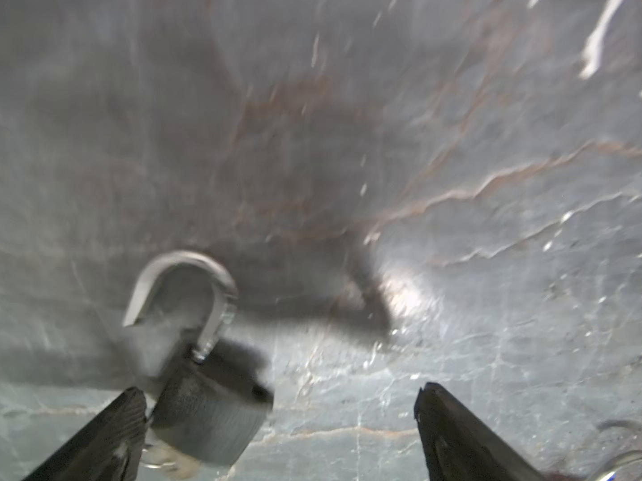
The padlock at x=212, y=410 sits 2.1cm from the gripper's fingertips.
